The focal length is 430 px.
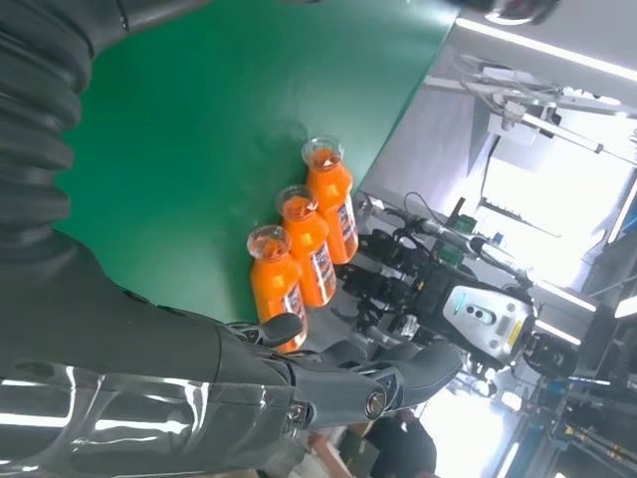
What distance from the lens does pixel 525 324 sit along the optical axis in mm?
1417

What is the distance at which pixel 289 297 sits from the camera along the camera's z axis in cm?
63.5

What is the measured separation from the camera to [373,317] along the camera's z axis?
1.682 metres

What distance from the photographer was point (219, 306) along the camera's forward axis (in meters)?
0.597
